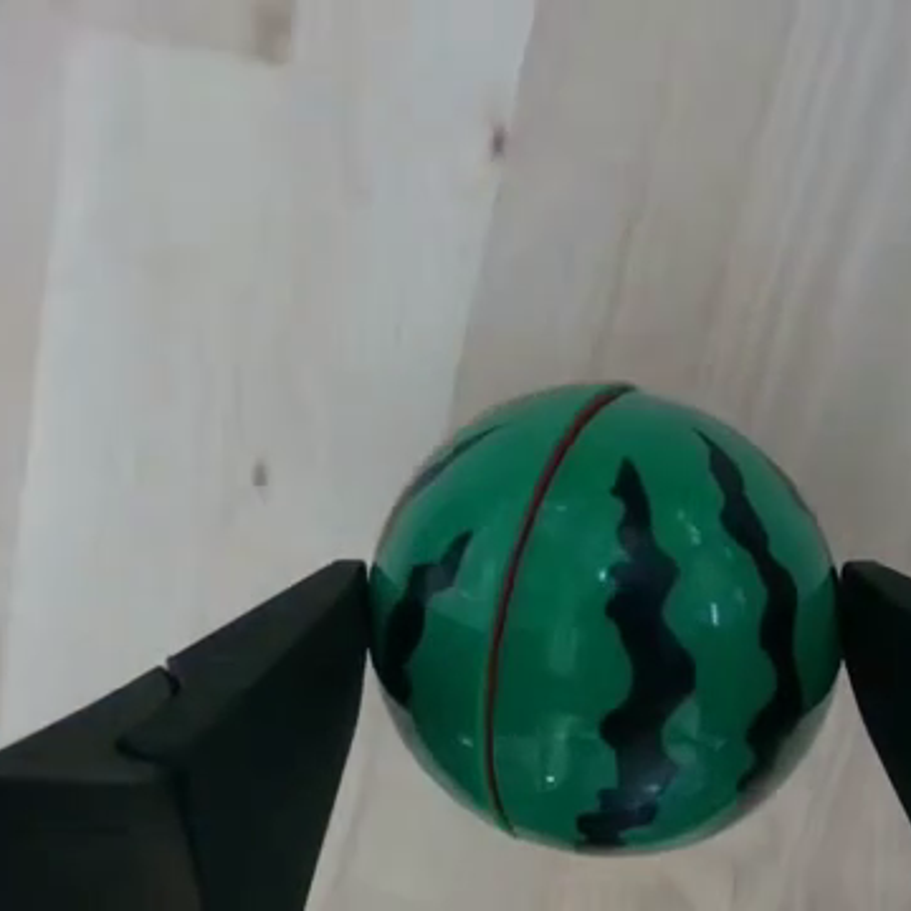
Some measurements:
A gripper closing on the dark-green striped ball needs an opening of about 56mm.
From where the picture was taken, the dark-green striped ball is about 88mm away.
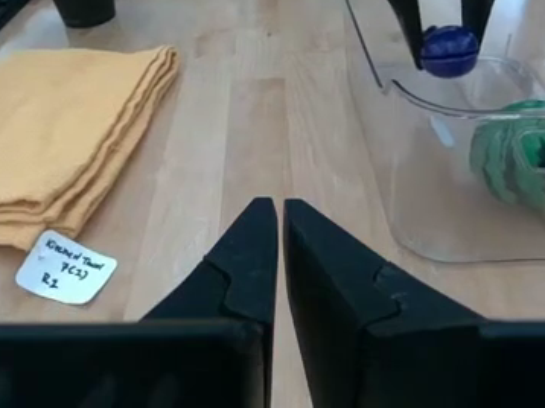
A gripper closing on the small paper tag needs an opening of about 34mm.
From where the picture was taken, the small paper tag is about 289mm away.
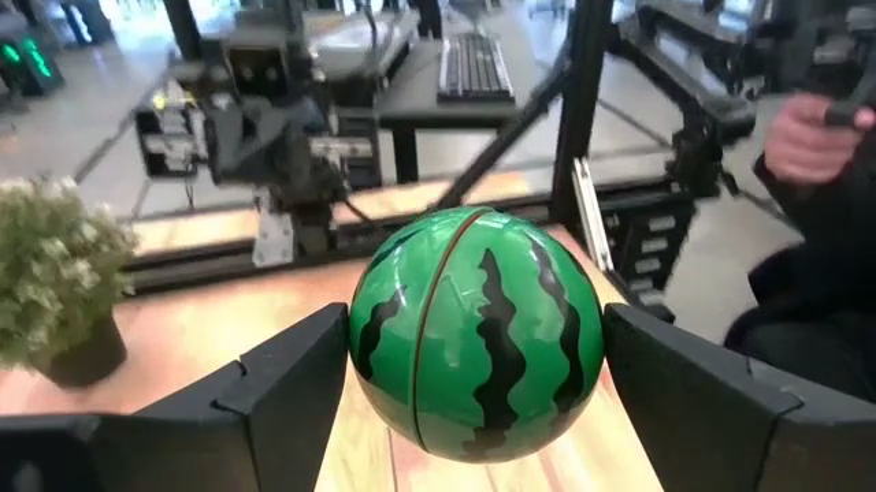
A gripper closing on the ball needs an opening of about 57mm.
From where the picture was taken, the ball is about 85mm away.
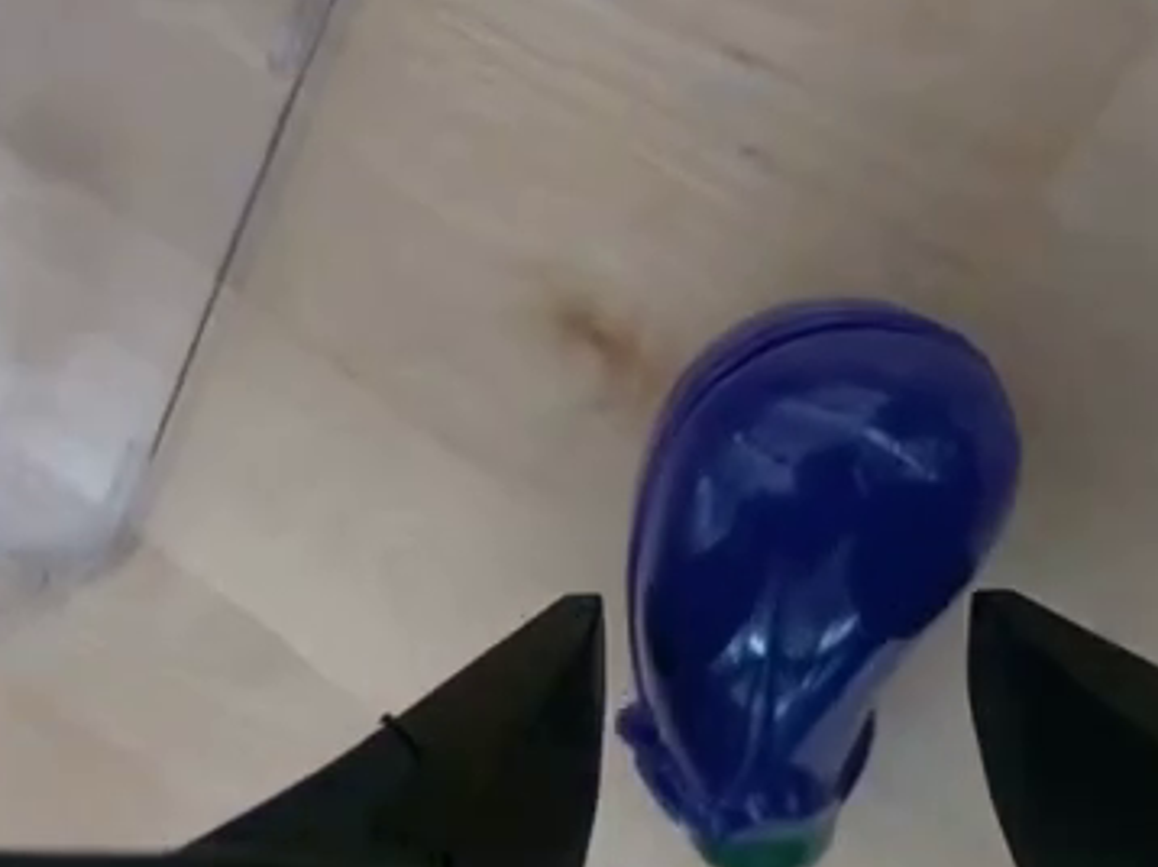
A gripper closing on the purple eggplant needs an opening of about 31mm.
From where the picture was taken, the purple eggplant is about 97mm away.
